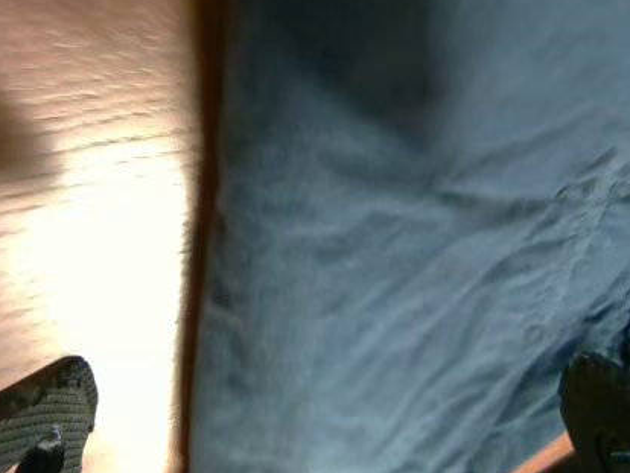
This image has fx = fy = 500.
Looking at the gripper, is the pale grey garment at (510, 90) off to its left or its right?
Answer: The pale grey garment? right.
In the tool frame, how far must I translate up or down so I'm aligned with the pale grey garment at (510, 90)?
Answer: You'd move 3.3 centimeters up.
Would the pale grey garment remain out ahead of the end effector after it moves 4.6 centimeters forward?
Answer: yes
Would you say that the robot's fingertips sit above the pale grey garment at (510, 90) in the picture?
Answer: No.
